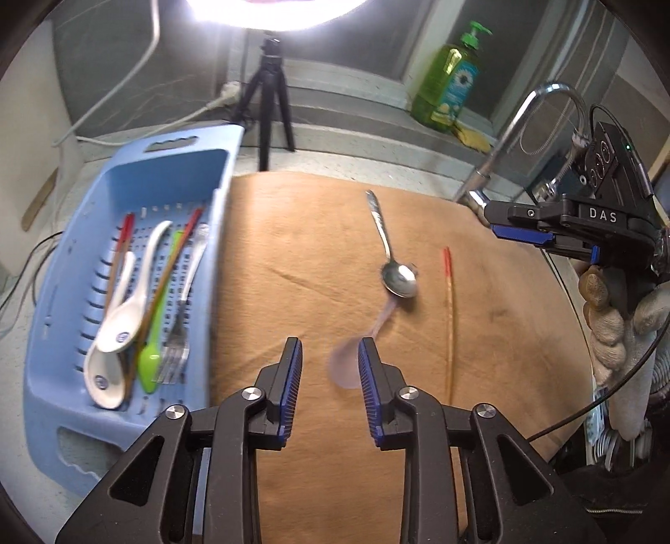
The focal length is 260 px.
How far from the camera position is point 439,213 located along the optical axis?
1.119 feet

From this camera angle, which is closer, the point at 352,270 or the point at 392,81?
the point at 352,270

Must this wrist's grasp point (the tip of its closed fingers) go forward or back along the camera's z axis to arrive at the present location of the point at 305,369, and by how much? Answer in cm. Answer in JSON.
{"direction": "forward", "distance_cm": 5.5}

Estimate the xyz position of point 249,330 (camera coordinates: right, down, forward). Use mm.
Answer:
(-63, 40, 191)

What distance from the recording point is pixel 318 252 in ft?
0.818

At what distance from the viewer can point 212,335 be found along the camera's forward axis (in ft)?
0.604

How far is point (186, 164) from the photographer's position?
23.5 cm

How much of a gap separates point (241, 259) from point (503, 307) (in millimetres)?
309

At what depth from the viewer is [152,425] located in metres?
0.056

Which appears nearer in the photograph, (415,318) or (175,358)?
(175,358)

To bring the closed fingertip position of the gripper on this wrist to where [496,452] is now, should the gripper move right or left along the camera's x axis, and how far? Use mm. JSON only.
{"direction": "right", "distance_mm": 45}

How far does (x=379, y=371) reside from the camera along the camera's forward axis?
0.304ft

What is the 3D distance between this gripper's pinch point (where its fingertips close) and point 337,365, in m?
0.071

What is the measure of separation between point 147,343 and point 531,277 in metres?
0.515

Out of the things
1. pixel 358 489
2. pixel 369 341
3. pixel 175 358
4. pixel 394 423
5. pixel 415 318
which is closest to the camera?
pixel 394 423

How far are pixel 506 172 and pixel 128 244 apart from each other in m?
0.800

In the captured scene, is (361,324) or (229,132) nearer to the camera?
(361,324)

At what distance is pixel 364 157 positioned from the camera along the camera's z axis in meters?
0.456

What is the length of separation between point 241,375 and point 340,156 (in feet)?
1.341

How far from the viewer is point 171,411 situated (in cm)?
6.4

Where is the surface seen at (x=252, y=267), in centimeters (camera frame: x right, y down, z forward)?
(-6.9, -1.1, 22.2)

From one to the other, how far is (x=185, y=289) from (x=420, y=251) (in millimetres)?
257

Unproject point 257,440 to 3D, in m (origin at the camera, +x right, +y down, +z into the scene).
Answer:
(-0.022, 0.049, 0.065)

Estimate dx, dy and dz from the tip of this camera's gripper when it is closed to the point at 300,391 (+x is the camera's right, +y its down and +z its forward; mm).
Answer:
(-21, 47, 44)

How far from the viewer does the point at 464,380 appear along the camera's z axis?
209 mm

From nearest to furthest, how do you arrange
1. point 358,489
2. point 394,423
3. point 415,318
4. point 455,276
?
point 394,423 → point 358,489 → point 415,318 → point 455,276

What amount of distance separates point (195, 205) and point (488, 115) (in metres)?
0.803
